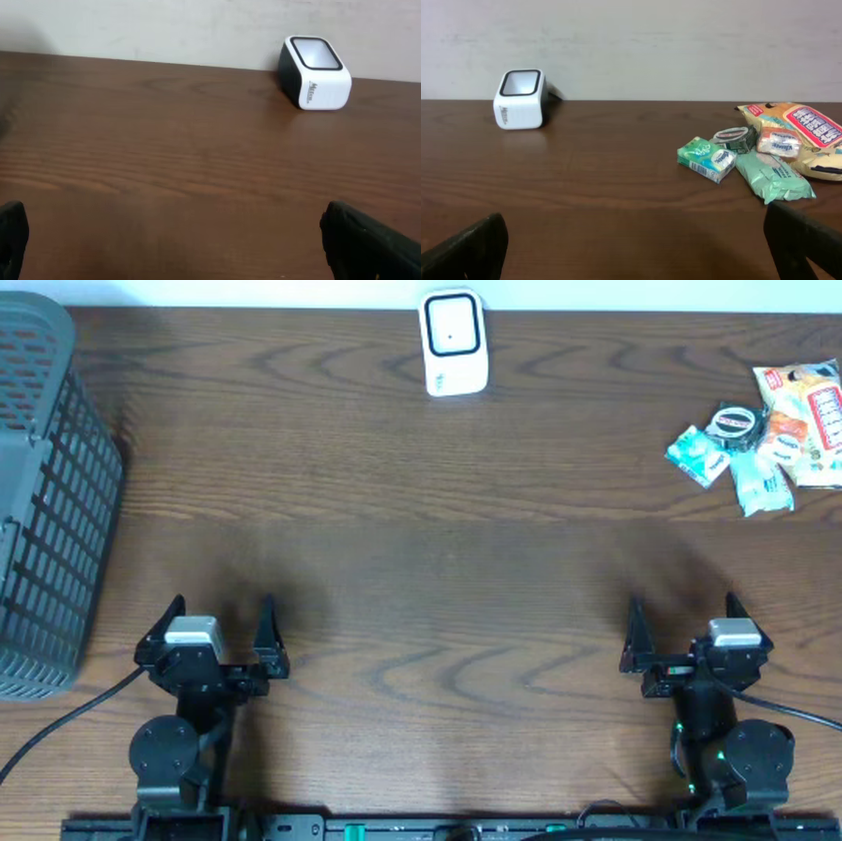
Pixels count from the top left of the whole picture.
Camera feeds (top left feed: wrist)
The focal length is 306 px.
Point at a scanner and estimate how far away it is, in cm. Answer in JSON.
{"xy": [316, 71], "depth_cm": 46.4}
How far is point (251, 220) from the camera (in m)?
0.300
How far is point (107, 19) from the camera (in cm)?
55.6
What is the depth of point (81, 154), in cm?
36.3
